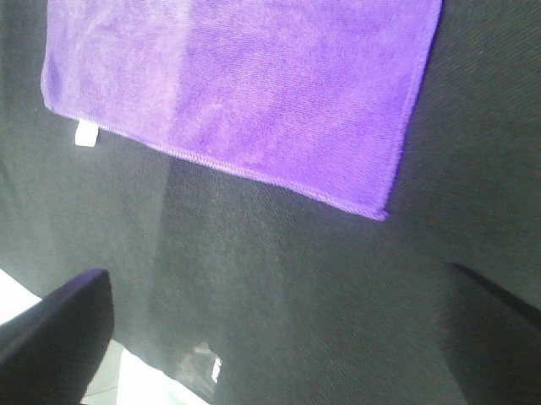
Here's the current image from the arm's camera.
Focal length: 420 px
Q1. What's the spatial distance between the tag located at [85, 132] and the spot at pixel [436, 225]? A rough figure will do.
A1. ~0.28 meters

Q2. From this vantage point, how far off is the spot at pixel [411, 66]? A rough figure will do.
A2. ~0.21 meters

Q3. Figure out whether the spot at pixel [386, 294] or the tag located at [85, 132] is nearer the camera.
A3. The spot at pixel [386, 294]

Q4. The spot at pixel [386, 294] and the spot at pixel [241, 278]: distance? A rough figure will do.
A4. ~0.10 meters

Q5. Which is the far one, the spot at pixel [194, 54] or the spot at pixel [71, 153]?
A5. The spot at pixel [71, 153]

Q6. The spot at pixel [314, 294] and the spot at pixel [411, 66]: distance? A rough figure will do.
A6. ~0.14 meters

